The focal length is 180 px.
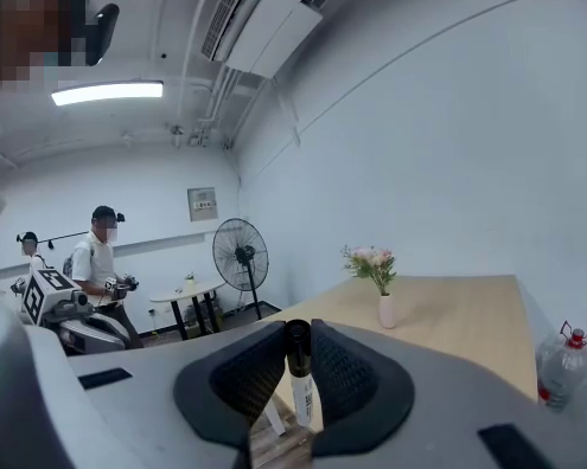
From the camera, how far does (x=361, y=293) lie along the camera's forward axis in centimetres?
95.8

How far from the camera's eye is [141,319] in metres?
2.18

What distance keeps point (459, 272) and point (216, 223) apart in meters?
3.31

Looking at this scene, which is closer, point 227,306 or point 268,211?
point 268,211

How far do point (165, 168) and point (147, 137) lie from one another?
2.174 feet

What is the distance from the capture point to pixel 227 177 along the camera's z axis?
329.3 cm

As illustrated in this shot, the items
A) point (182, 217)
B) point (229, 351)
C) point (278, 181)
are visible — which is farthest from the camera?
point (182, 217)

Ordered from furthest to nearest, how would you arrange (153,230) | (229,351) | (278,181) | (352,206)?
(153,230) → (278,181) → (352,206) → (229,351)

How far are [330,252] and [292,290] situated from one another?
3.101ft

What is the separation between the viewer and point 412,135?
87.5cm

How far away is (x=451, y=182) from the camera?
74.9 cm

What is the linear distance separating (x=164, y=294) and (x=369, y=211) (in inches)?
90.63

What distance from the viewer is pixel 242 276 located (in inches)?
77.35

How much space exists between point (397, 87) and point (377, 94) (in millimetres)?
156

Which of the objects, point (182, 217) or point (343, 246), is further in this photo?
point (182, 217)

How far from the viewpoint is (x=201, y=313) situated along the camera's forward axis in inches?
89.80

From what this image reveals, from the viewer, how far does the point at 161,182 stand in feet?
8.60

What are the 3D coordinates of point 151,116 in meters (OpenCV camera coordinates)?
(-2.208, -1.816, 2.043)

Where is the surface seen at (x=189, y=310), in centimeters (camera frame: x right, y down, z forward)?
(-157.7, 115.5, 237.9)

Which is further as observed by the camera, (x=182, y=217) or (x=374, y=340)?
(x=182, y=217)

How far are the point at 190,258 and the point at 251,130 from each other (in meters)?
2.35

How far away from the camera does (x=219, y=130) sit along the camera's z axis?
2873 millimetres

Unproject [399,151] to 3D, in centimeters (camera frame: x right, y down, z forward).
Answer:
(66.1, -52.6, 96.4)
